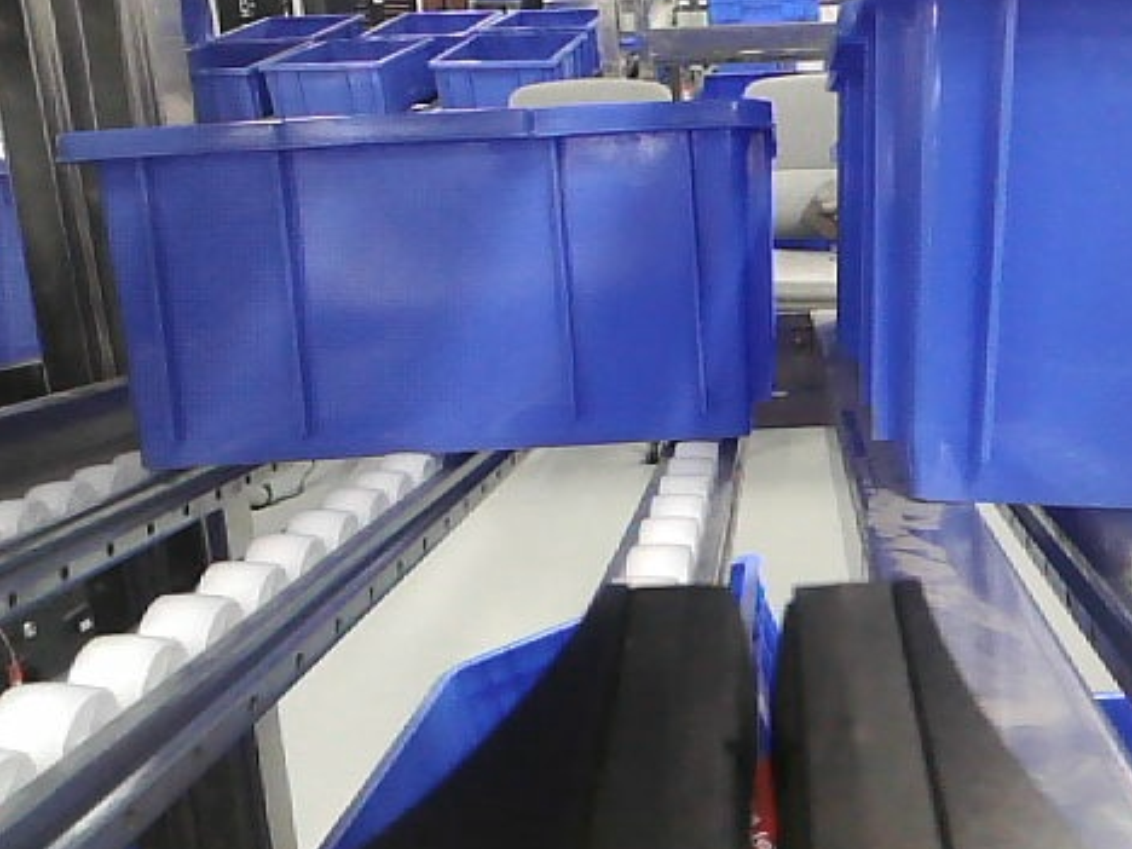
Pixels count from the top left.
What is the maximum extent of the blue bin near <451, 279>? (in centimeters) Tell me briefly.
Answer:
Looks like 32.7 cm.
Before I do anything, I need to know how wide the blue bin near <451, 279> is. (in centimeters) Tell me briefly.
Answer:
Around 17.2 cm across.
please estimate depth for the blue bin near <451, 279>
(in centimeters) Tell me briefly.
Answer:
Depth: 60.3 cm.
